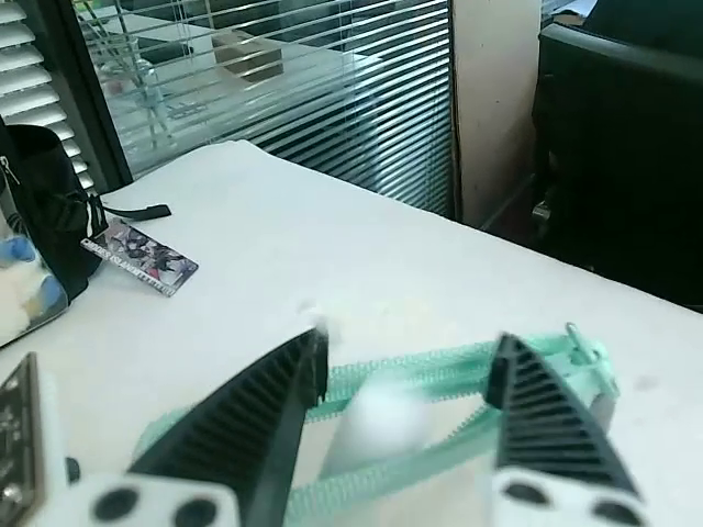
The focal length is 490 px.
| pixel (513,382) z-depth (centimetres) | 11.1 |
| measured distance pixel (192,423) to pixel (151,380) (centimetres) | 33.7 |
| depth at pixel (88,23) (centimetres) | 59.6 |
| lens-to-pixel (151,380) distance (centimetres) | 39.6 |
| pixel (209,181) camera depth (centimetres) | 65.7 |
